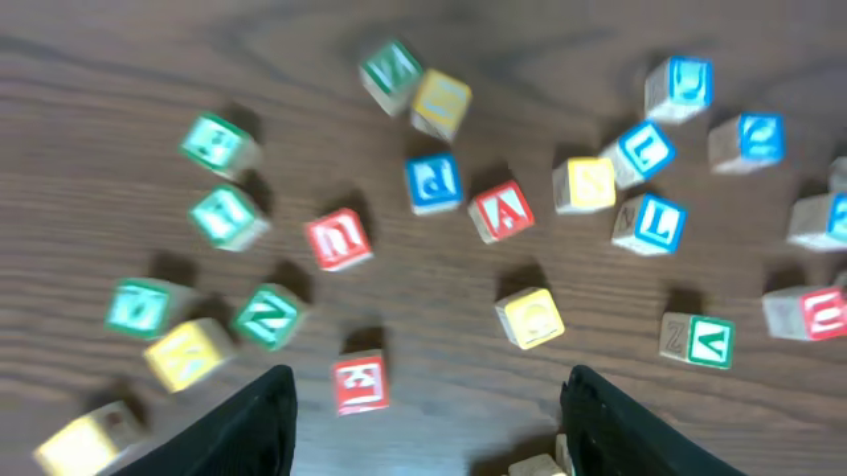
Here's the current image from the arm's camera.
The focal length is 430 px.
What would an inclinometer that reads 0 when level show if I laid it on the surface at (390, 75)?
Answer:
About 2°.
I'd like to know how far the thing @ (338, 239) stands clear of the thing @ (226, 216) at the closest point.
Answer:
About 2.7 cm.
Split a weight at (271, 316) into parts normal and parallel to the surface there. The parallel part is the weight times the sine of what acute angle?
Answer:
About 1°.
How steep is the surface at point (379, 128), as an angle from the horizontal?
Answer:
About 0°.
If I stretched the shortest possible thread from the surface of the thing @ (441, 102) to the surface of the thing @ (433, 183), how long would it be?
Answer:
About 1.2 cm.
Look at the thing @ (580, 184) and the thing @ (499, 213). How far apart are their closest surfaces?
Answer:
About 2.5 cm.
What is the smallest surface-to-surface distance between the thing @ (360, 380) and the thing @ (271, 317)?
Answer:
About 3.0 cm.
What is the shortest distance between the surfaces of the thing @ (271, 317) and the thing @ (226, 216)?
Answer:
About 3.0 cm.
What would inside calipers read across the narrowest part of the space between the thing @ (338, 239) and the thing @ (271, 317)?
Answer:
About 2.3 cm.
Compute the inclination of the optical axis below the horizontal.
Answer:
About 83°.
